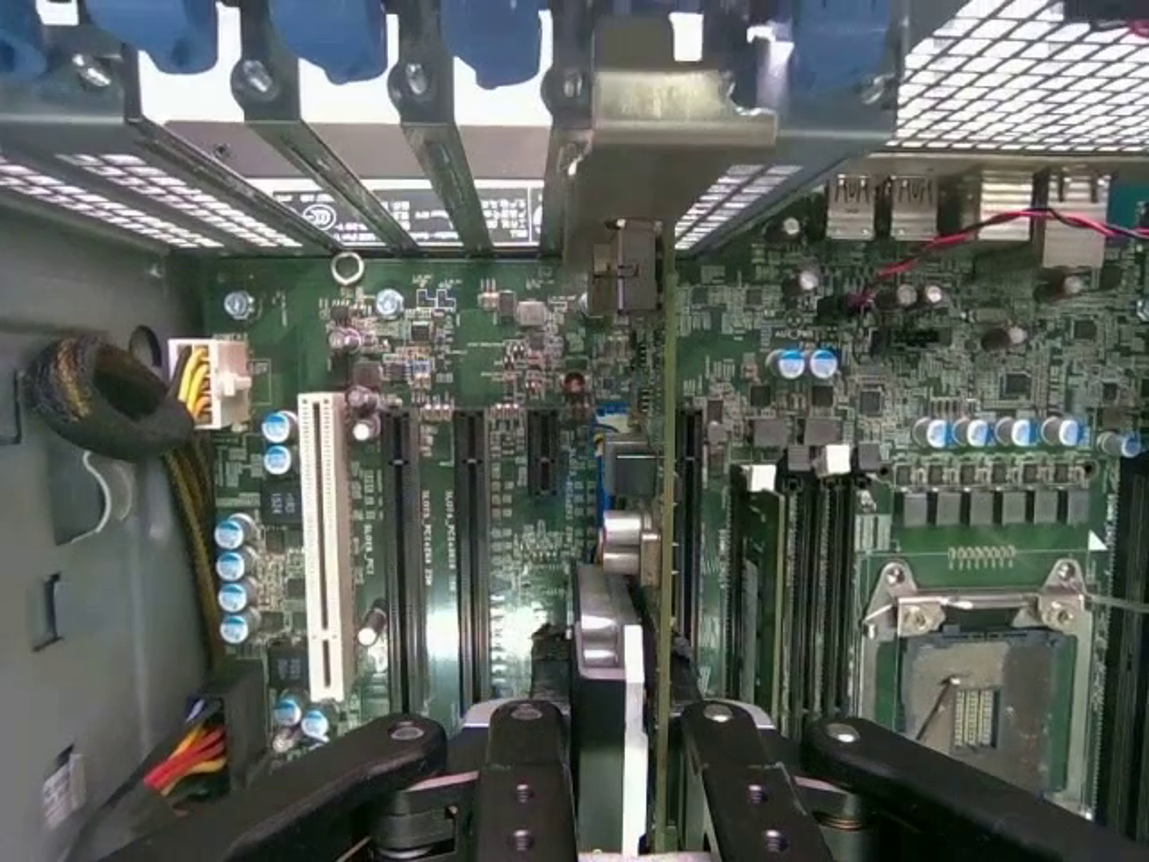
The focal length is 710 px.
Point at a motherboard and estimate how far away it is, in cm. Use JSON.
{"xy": [900, 457], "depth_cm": 21.3}
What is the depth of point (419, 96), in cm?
9.3
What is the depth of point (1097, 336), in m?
0.214
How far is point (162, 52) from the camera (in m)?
0.082
